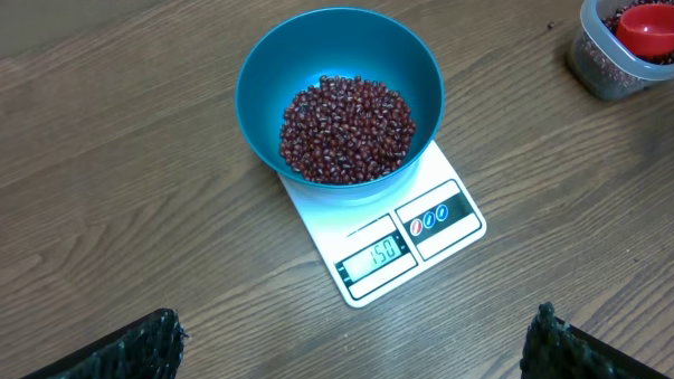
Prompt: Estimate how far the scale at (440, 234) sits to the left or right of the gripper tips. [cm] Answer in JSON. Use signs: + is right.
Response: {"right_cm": 7.7}

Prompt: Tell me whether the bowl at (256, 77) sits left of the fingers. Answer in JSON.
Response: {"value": true}

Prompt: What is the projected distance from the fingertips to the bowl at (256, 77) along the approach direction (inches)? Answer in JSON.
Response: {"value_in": 10.1}

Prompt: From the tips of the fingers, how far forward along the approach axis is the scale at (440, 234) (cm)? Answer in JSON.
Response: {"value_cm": 22.4}

